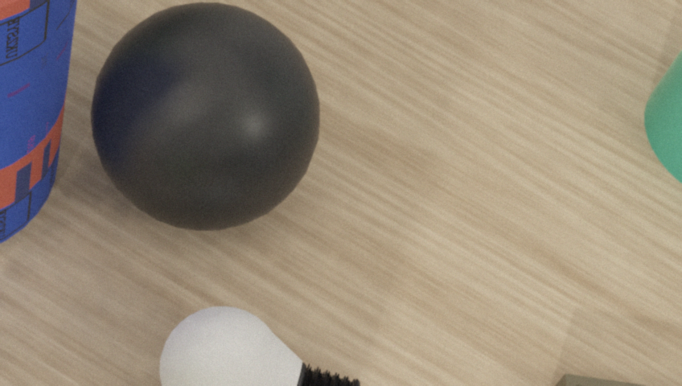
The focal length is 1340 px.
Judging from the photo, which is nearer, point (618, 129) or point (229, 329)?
point (229, 329)

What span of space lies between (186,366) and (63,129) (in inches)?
4.11

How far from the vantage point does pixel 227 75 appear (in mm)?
362

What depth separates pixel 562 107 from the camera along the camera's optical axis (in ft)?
1.559

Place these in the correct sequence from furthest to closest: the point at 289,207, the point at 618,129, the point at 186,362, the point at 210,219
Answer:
the point at 618,129 → the point at 289,207 → the point at 210,219 → the point at 186,362

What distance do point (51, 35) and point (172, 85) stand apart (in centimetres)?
4.4

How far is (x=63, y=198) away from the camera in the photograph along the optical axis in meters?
0.405

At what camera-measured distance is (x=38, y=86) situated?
0.337m

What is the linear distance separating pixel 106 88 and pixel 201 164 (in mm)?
36

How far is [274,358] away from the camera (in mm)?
359

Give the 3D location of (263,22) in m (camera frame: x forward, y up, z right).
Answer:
(0.382, 0.049, -0.022)

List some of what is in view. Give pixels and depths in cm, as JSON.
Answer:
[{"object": "ball", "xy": [205, 116], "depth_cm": 36.0}]

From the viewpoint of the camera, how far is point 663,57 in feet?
1.646

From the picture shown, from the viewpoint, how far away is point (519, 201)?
1.465ft

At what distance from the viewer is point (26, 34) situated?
314mm

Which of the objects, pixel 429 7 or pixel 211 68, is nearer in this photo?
pixel 211 68

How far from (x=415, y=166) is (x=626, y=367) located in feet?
0.308

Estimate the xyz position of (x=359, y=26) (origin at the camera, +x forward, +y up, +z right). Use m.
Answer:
(0.474, 0.059, 0.006)
